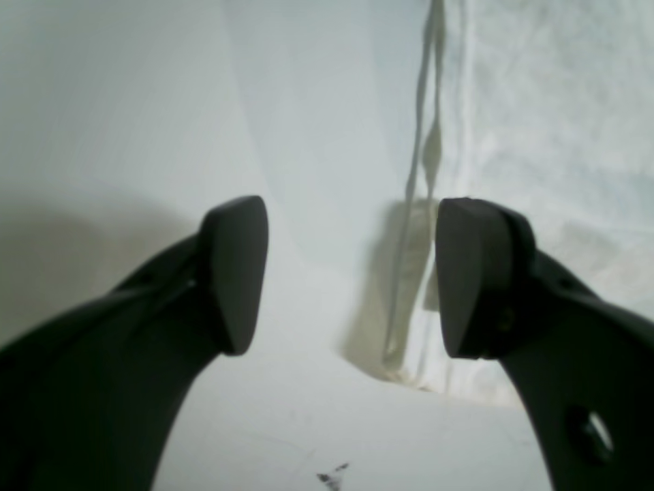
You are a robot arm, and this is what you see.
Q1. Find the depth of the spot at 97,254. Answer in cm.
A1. Roughly 23.5 cm from the viewpoint.

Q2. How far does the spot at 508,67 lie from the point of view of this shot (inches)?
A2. The spot at 508,67 sits about 8.4 in away.

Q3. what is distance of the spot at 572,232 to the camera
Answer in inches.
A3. Roughly 8.0 in.

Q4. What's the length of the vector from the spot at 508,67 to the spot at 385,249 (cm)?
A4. My estimate is 13.1 cm.

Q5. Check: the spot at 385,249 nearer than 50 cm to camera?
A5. Yes.

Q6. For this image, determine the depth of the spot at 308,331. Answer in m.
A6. Around 0.217 m.

